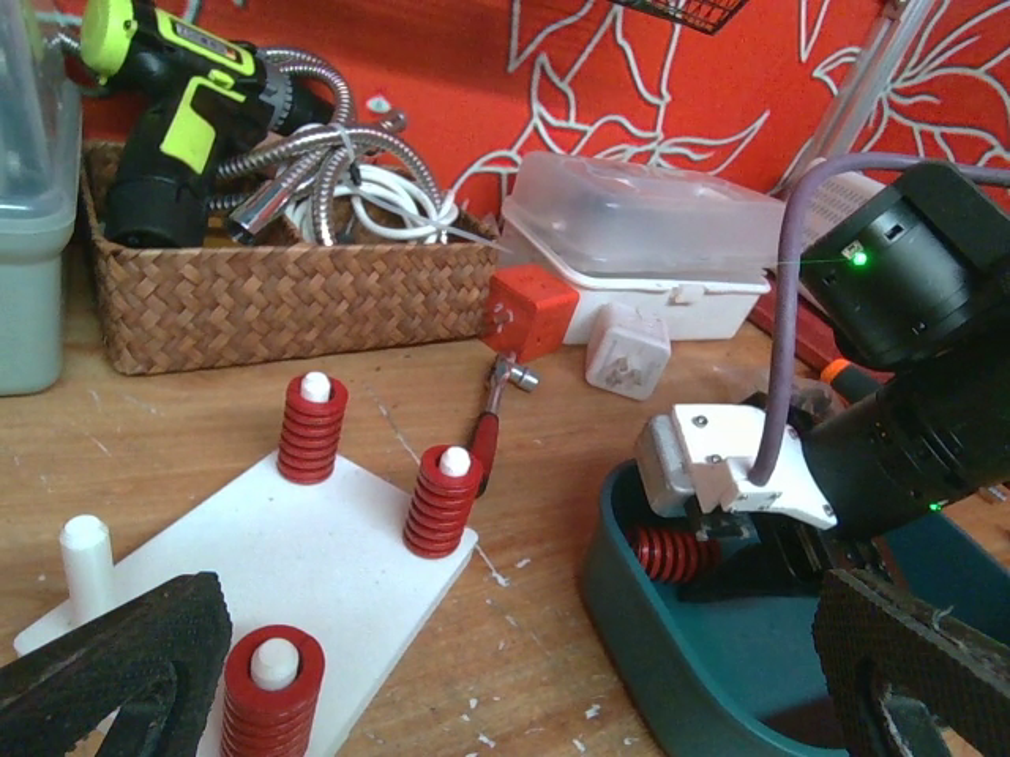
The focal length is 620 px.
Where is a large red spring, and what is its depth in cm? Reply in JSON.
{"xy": [269, 724], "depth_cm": 18.5}
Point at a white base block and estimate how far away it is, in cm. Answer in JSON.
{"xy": [313, 559], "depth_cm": 28.6}
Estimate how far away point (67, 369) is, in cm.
35.8
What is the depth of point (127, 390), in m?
0.359
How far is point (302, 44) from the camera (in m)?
0.493
